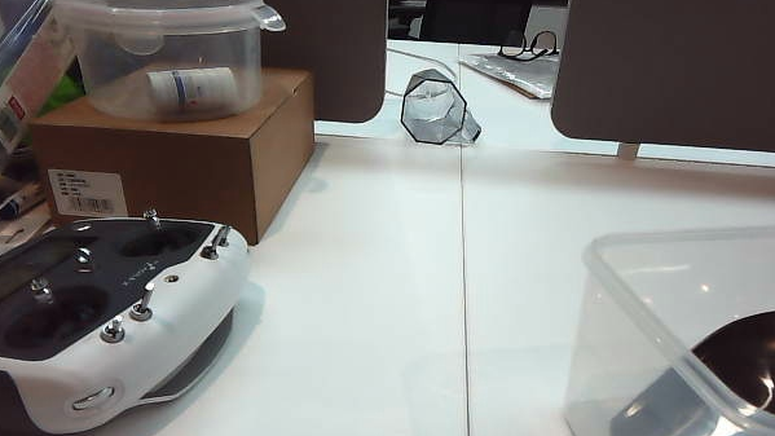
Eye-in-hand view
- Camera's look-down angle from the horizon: 26°
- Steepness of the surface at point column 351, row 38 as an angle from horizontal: 89°
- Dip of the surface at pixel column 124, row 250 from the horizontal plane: 7°
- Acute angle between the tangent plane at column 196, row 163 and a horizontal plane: 88°
